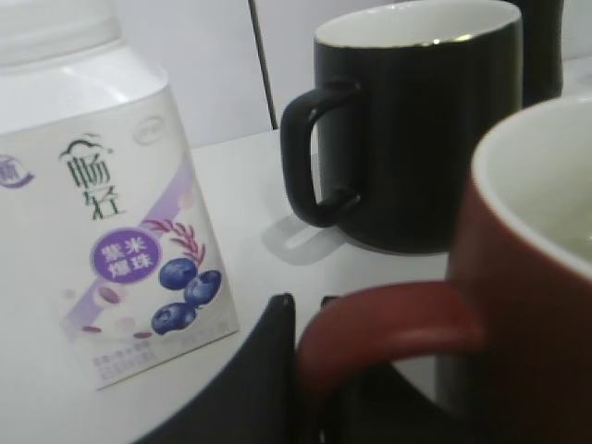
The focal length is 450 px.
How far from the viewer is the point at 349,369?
80 mm

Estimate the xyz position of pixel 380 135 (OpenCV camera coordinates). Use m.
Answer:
(0.032, -0.027, 0.172)

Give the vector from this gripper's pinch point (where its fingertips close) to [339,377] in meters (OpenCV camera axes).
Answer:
(0.005, -0.002, -0.041)

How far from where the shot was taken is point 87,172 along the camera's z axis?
123 mm

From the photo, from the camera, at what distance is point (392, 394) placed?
0.243 ft

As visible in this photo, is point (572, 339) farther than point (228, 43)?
No

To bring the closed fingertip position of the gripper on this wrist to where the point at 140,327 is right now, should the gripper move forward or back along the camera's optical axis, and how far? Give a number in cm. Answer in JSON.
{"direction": "forward", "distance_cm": 2.9}

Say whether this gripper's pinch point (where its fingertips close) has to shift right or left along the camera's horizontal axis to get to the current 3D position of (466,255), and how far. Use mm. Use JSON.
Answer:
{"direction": "right", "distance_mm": 29}

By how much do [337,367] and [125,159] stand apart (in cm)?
8.3

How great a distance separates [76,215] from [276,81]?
0.227 meters

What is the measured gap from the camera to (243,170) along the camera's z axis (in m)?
0.289

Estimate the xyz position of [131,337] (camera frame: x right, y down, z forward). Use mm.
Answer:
(-54, 43, 150)

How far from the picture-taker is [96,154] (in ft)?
0.402

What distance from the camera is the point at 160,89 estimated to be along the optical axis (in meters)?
0.129

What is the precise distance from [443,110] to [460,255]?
90mm

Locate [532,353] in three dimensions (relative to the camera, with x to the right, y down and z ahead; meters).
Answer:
(0.036, 0.023, 0.071)

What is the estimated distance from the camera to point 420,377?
0.465 ft

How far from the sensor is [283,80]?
330 mm

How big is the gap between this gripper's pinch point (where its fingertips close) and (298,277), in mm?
71

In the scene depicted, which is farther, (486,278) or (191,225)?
(191,225)

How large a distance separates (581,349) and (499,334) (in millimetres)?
14

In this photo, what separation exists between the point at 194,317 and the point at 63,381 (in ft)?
0.173

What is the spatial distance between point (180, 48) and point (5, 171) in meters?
0.209

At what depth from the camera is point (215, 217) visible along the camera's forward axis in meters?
0.243

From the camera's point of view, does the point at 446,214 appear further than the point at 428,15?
No

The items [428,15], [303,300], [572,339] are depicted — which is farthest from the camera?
[428,15]

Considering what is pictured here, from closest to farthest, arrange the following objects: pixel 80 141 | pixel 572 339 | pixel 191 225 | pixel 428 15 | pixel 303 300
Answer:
pixel 572 339, pixel 80 141, pixel 191 225, pixel 303 300, pixel 428 15
